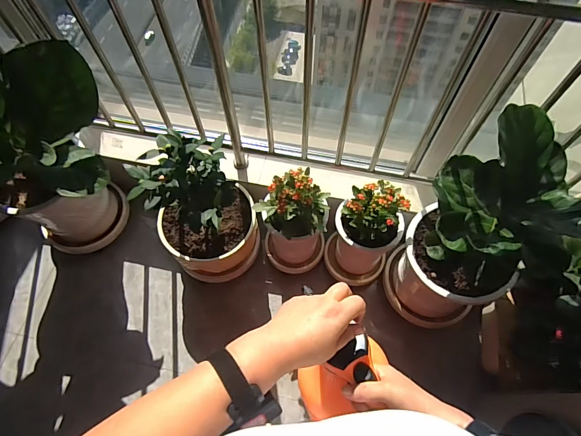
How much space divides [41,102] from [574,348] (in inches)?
62.29

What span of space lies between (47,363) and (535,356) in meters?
1.654

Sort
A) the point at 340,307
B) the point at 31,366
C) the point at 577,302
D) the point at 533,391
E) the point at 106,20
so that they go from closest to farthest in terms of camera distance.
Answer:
1. the point at 340,307
2. the point at 577,302
3. the point at 533,391
4. the point at 106,20
5. the point at 31,366

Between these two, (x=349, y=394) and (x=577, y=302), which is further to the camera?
(x=577, y=302)

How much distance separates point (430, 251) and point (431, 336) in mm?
497

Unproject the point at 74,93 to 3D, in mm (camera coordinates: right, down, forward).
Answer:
(-637, -369, 1085)

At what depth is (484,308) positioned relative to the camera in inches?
52.26

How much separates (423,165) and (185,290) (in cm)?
103.5

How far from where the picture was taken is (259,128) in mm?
1460

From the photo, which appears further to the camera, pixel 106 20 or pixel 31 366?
pixel 31 366

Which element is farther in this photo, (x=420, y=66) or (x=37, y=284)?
(x=37, y=284)

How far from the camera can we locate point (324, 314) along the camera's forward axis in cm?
41.8

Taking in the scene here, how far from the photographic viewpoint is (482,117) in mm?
1018

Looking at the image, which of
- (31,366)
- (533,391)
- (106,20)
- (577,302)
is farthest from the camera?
(31,366)

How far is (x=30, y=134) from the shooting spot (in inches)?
44.27

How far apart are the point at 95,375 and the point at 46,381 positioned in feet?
0.589

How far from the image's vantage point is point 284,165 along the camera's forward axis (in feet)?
4.634

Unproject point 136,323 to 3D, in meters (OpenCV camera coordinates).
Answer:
(-0.605, 0.417, 1.448)

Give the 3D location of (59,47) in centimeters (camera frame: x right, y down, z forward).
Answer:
(-64.1, -47.4, 102.3)

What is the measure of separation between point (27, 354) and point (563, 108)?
7.288 ft

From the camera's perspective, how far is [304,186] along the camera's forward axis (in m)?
1.084

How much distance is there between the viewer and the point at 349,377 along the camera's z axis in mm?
468

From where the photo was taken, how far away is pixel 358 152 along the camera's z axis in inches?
49.53
